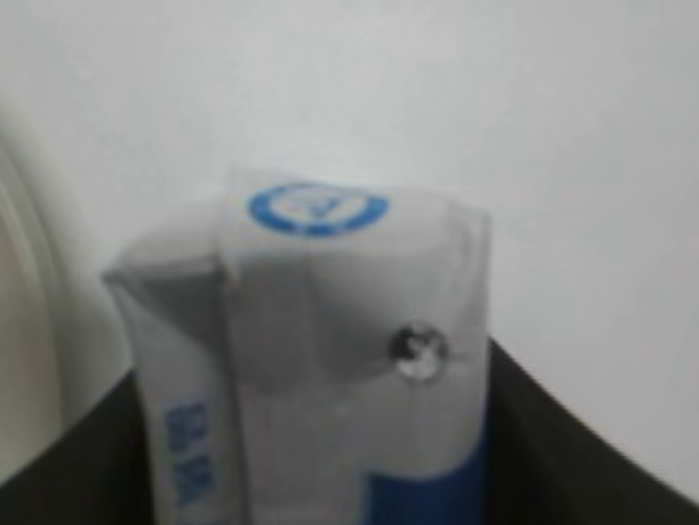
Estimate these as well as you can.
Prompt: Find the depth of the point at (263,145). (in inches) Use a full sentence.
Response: Relative to the camera, the point at (263,145) sits at a depth of 7.3 inches.

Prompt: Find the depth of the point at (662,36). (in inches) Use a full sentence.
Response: Relative to the camera, the point at (662,36) sits at a depth of 7.2 inches.

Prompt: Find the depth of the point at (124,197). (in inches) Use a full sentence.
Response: Relative to the camera, the point at (124,197) sits at a depth of 7.3 inches.

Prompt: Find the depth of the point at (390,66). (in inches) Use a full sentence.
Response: Relative to the camera, the point at (390,66) sits at a depth of 7.2 inches.

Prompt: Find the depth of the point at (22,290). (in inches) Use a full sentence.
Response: Relative to the camera, the point at (22,290) sits at a depth of 7.1 inches.

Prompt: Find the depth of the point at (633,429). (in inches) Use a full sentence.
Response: Relative to the camera, the point at (633,429) sits at a depth of 7.7 inches.

